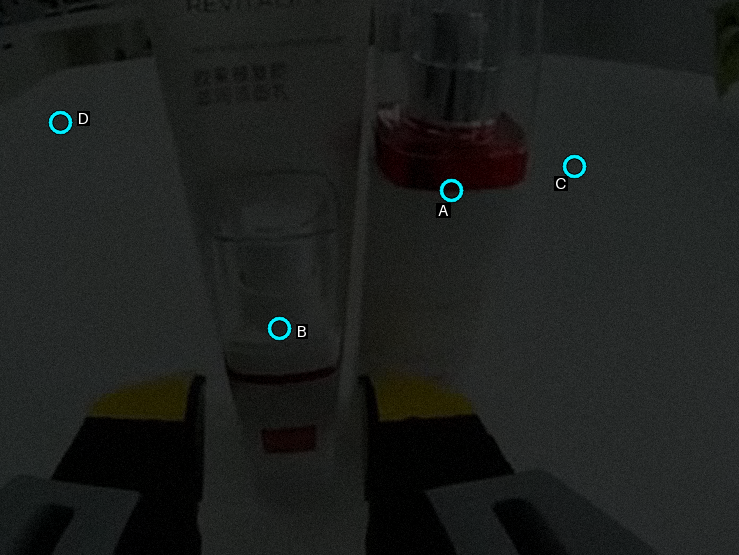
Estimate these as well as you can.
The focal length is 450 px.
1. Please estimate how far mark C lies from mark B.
They're about 0.429 m apart.
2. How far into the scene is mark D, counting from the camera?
Around 0.490 m.
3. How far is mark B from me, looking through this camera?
Roughly 0.097 m.
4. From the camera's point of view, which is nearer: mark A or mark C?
Looks like mark A.
